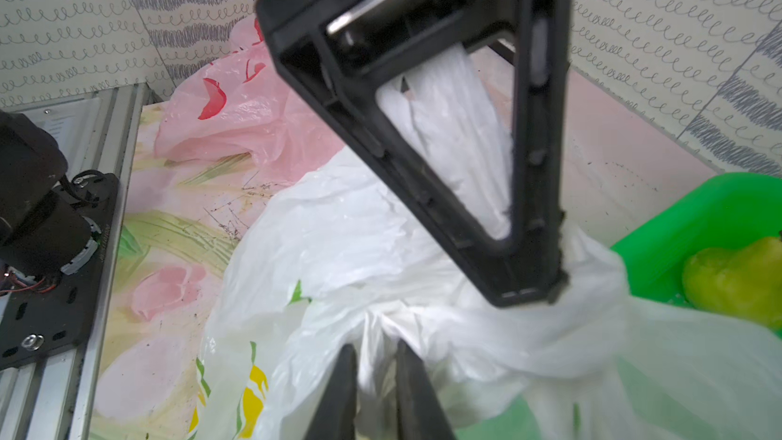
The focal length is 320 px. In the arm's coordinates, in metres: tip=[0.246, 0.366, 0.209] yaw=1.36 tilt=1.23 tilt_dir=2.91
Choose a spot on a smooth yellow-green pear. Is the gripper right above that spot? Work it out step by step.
Smooth yellow-green pear: at (741, 283)
Spot straight below the gripper: (374, 360)
Offset right in the image ≈ 0.296 m
Offset up in the image ≈ 0.090 m
Image right, in the arm's axes = (cos(yaw), sin(yaw)) = (cos(1.36), sin(1.36)) = (0.209, 0.978)
Image up, in the arm's axes = (-sin(yaw), cos(yaw)) = (-0.978, 0.209)
Move = offset right × image right + offset up × image up = 0.296 × (0.209, 0.978) + 0.090 × (-0.978, 0.209) = (-0.026, 0.308) m
Goal = tip + move = (0.246, 0.366) + (-0.026, 0.308) = (0.220, 0.674) m
Distance to move = √((-0.026)² + 0.308²) = 0.309 m
Lined up (within 0.02 m)? 0.309 ≥ 0.02, so no
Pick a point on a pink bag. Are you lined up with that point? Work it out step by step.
Pink bag: at (236, 110)
Spot straight below the gripper: (374, 360)
Offset right in the image ≈ -0.153 m
Offset up in the image ≈ 0.274 m
Image right, in the arm's axes = (cos(yaw), sin(yaw)) = (cos(1.36), sin(1.36)) = (0.209, 0.978)
Image up, in the arm's axes = (-sin(yaw), cos(yaw)) = (-0.978, 0.209)
Move = offset right × image right + offset up × image up = -0.153 × (0.209, 0.978) + 0.274 × (-0.978, 0.209) = (-0.300, -0.092) m
Goal = tip + move = (0.246, 0.366) + (-0.300, -0.092) = (-0.054, 0.274) m
Distance to move = √((-0.300)² + (-0.092)²) = 0.314 m
Lined up (within 0.02 m)? 0.314 ≥ 0.02, so no
